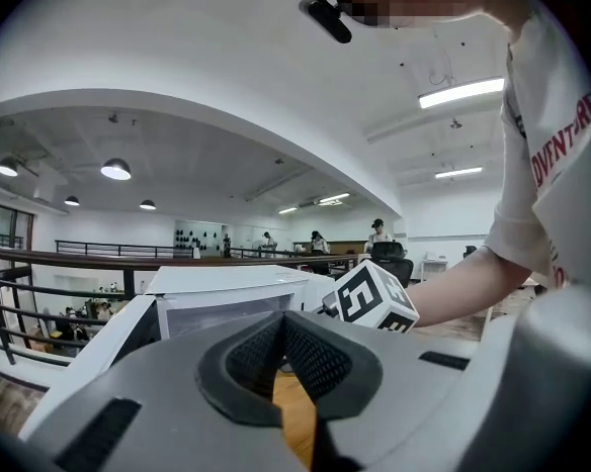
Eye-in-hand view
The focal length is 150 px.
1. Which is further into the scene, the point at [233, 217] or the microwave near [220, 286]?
the point at [233, 217]
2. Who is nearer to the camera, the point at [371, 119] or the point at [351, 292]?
the point at [351, 292]
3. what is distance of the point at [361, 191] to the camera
2.56 metres
